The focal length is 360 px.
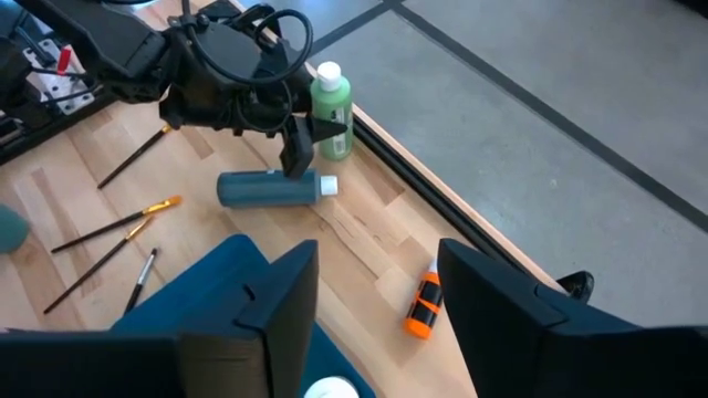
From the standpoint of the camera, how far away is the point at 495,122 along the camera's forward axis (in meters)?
1.642

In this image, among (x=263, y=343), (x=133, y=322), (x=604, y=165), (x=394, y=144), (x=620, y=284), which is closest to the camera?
(x=263, y=343)

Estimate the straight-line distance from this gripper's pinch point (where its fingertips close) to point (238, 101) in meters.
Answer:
0.327

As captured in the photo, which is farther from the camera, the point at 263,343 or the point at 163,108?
the point at 163,108

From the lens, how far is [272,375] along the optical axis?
0.062 meters

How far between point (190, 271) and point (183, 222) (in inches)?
4.79

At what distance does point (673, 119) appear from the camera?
1.639 meters

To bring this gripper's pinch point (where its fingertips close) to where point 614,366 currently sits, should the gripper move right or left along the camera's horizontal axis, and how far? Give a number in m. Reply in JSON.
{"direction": "right", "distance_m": 0.024}

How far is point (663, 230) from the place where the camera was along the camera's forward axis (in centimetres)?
140.4

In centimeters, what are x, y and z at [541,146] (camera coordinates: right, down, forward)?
(83.6, -21.7, 158.2)

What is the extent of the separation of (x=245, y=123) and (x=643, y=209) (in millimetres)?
1671

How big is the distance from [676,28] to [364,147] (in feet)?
7.587

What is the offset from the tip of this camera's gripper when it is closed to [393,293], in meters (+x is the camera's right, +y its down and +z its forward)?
(0.043, 0.108, 0.358)

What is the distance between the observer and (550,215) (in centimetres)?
143.7

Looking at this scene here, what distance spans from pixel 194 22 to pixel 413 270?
0.374 meters

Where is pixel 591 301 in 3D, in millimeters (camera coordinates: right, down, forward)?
(862, 381, 1286)

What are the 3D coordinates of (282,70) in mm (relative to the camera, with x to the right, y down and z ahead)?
(-74, -134, 384)

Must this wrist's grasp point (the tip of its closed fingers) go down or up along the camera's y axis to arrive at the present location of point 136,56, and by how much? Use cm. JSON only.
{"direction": "up", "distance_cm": 14.9}

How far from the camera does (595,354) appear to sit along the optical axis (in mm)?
50

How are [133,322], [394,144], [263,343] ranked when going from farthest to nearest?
[394,144], [133,322], [263,343]

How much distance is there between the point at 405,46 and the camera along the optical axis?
1855 millimetres

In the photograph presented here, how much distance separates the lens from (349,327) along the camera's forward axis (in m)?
0.450

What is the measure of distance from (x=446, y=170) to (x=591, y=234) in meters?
0.611

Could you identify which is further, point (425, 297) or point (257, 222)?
point (257, 222)

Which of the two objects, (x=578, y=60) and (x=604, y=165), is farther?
(x=578, y=60)

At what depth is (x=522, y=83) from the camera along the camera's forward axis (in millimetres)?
1746

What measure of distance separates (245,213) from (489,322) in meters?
0.477
